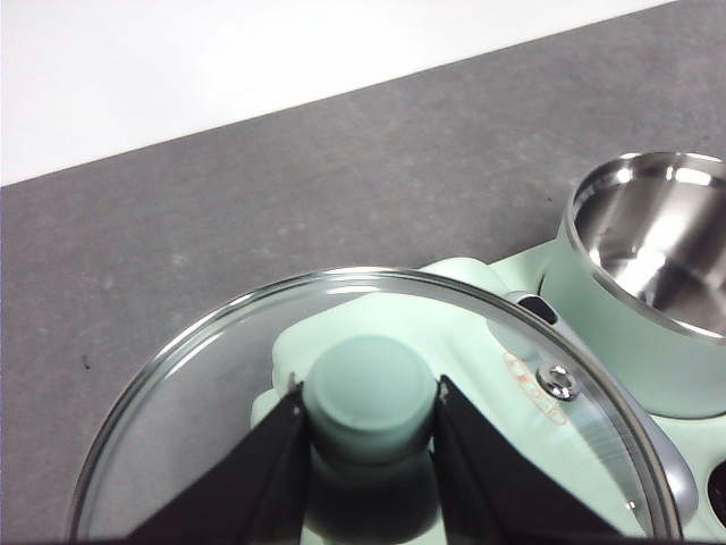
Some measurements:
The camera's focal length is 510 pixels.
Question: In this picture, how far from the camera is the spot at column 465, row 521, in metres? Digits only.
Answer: 0.083

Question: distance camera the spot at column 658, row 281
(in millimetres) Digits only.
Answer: 385

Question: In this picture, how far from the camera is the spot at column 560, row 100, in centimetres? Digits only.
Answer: 65.2

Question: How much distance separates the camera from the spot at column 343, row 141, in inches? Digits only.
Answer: 23.9

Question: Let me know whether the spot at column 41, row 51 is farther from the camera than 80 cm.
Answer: no

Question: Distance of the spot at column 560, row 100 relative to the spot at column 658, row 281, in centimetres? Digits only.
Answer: 34.9

